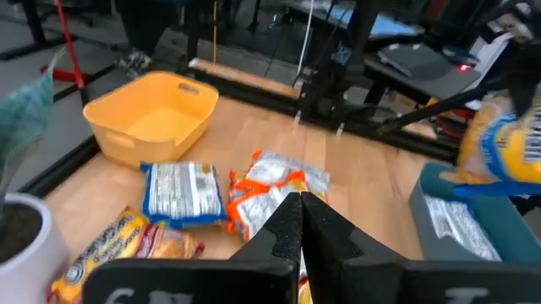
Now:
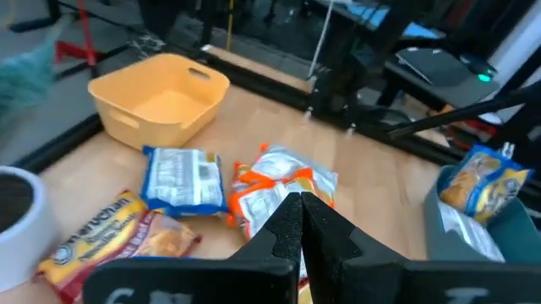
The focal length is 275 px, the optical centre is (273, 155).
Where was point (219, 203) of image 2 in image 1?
[218, 212]
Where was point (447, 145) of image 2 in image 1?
[434, 136]
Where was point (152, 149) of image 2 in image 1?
[149, 166]
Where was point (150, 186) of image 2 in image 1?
[151, 201]
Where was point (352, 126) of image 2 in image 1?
[341, 126]
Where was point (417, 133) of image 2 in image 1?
[404, 128]
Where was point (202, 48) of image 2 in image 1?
[190, 62]
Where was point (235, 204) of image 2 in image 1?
[233, 211]
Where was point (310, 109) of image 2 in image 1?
[299, 113]
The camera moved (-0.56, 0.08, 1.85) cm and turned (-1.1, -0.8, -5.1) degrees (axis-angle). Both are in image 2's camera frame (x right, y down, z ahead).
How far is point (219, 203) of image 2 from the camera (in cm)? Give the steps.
Same point in image 1: (218, 212)
Lens distortion: small
Corrected for the turn = (218, 212) rotated by (1.1, 0.8, 5.1) degrees = (218, 201)
Shift in y = 201 - 203 = -2 px, too small to triangulate
Depth ≈ 35.3 cm
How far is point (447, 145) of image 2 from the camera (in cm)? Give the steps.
Same point in image 1: (434, 136)
Lens distortion: small
Corrected for the turn = (434, 136) rotated by (1.1, 0.8, 5.1) degrees = (441, 145)
Shift in x = 441 - 447 = -6 px, too small to triangulate
Depth ≈ 72.0 cm
